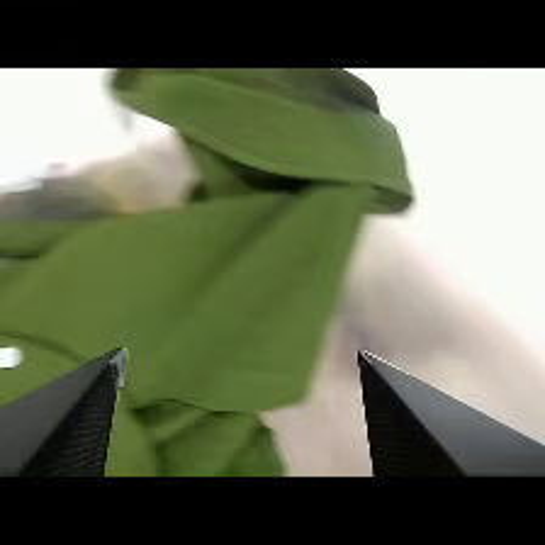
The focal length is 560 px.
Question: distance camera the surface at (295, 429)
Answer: It's roughly 35.2cm from the lens.

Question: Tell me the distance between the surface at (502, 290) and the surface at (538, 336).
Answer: My estimate is 3.5cm.

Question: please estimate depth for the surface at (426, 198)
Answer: About 35.7cm from the camera.

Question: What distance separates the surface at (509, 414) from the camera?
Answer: Around 34.3cm.

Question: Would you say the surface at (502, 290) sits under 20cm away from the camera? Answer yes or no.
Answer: No.

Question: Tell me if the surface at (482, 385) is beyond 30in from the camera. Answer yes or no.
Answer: No.

